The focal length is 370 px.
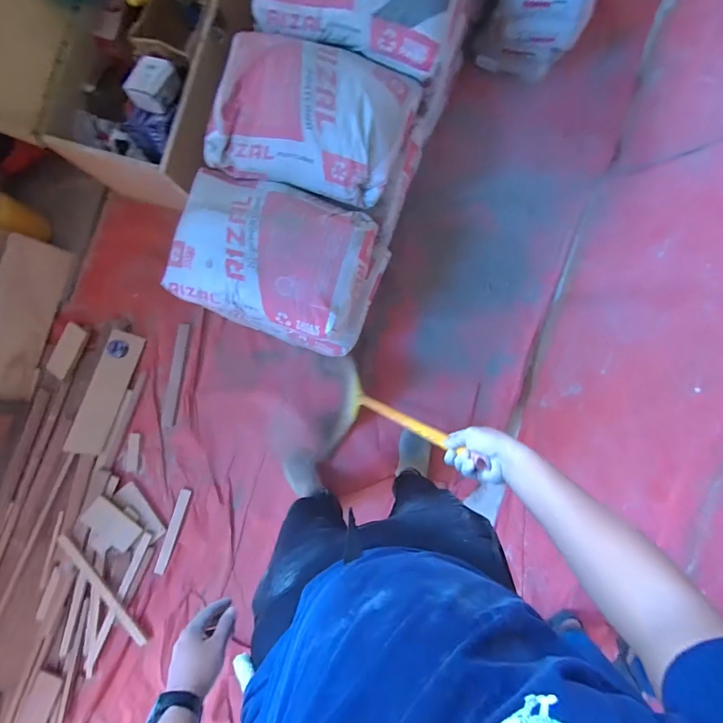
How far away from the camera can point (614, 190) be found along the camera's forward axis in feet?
4.420

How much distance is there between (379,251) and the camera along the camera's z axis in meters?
1.157

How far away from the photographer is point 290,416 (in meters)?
1.413

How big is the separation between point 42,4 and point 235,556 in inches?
74.35

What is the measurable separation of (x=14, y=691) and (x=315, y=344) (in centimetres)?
179.3

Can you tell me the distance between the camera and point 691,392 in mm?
1287

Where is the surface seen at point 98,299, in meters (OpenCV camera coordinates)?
(-1.027, -0.242, 1.457)

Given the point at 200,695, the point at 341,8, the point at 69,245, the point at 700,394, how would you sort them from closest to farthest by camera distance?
the point at 200,695 → the point at 341,8 → the point at 700,394 → the point at 69,245

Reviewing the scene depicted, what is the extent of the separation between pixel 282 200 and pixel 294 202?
34 millimetres

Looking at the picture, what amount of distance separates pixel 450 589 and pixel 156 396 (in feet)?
4.651

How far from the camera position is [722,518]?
1.281 m

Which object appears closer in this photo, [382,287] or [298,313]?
[298,313]

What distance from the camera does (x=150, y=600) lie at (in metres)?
1.427

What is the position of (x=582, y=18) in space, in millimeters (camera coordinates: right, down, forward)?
(658, -1022, 1110)

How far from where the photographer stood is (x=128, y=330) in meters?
1.445

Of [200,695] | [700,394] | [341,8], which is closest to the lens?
[200,695]

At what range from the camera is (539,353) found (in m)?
1.374

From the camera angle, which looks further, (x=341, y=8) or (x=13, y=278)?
(x=13, y=278)

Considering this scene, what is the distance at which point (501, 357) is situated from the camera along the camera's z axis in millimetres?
1371

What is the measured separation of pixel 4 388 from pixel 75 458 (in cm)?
36.6

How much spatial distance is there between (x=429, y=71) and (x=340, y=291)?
65.2 cm

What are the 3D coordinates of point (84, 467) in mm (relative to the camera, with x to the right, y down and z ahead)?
(-1058, 403, 1422)

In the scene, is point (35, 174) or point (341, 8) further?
point (35, 174)
